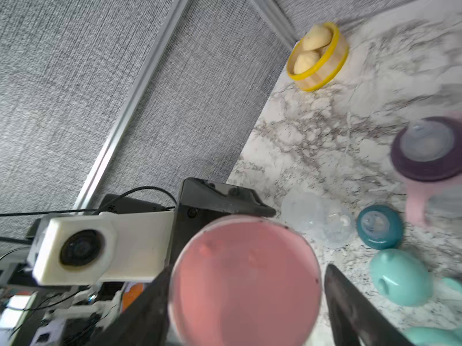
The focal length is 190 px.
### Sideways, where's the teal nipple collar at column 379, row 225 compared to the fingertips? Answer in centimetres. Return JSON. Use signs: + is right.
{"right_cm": 20.3}

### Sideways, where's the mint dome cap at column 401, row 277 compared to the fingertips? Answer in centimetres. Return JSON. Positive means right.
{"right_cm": 19.3}

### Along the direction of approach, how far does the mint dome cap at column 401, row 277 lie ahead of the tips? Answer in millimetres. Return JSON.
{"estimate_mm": 104}

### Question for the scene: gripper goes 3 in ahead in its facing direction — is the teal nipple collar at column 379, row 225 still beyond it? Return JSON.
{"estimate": true}

